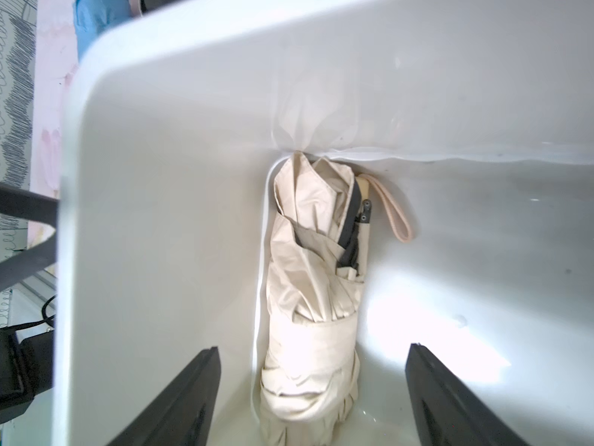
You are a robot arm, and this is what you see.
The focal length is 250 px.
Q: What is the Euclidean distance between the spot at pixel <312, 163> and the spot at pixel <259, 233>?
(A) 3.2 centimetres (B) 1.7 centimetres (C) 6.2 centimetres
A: C
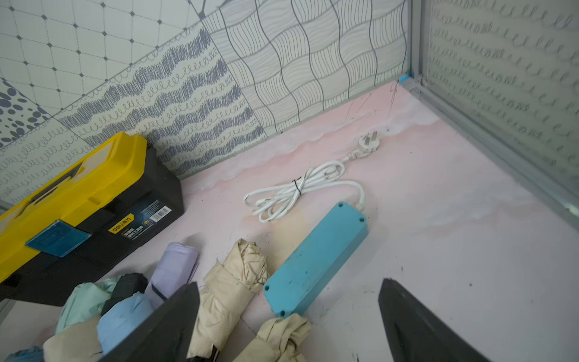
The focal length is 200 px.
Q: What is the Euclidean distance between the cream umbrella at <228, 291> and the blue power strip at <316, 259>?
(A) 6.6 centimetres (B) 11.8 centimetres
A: B
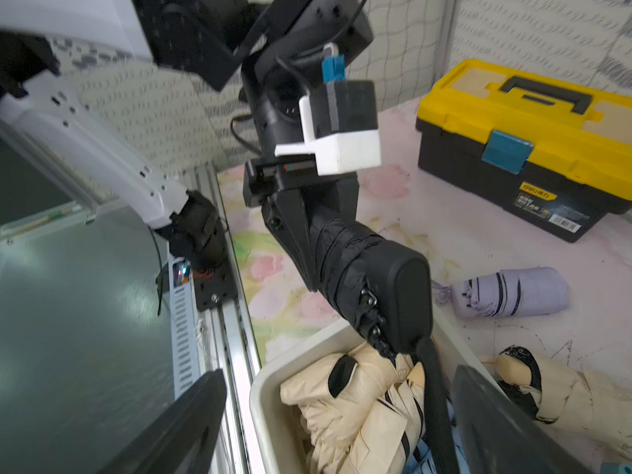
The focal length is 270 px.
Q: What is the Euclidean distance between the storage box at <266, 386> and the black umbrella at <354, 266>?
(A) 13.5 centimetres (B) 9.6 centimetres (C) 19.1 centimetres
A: C
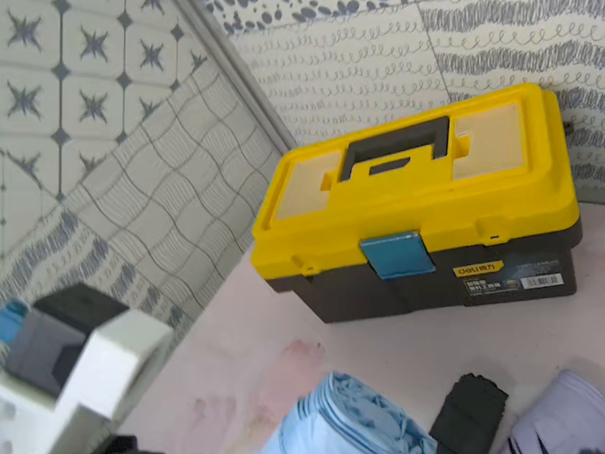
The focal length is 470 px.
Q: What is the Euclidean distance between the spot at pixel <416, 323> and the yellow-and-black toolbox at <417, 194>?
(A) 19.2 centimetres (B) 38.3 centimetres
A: A
